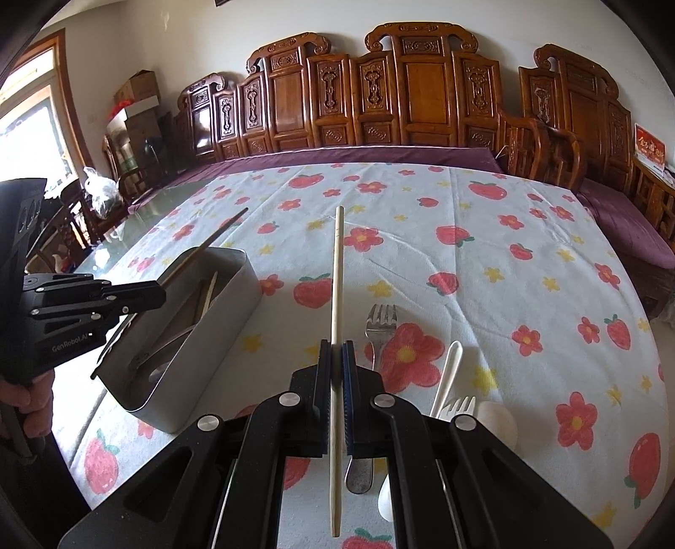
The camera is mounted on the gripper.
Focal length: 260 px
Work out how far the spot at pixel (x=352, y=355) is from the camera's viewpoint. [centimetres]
Maybe 10.7 cm.
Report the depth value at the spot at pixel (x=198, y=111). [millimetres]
I'd estimate 1304 mm.
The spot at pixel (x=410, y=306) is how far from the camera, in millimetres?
252 mm.
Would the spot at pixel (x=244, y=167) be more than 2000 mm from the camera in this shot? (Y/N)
N
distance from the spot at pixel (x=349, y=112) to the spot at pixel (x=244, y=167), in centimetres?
Close to 58.4 cm.
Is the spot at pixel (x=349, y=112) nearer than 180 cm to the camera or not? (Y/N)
Y
